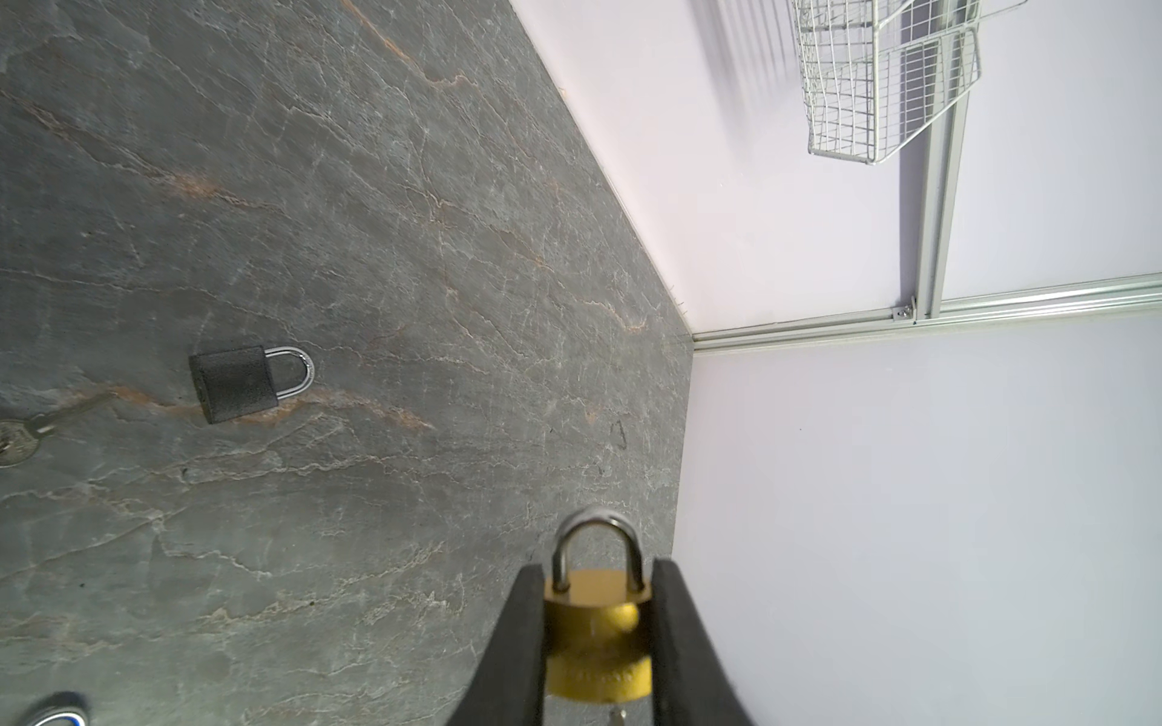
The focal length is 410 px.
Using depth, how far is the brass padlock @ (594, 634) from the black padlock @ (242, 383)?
8.7 inches

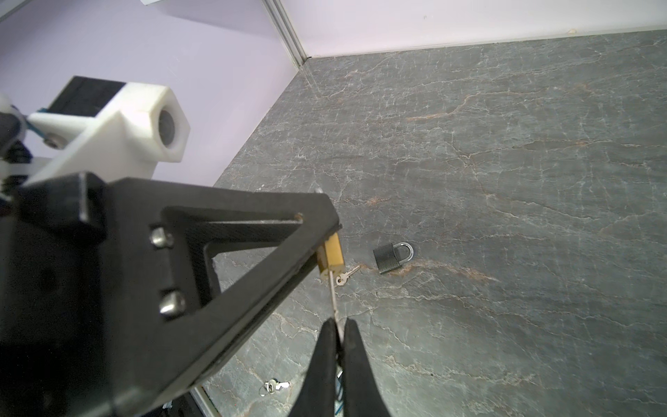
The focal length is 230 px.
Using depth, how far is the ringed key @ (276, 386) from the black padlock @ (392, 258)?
8.4 inches

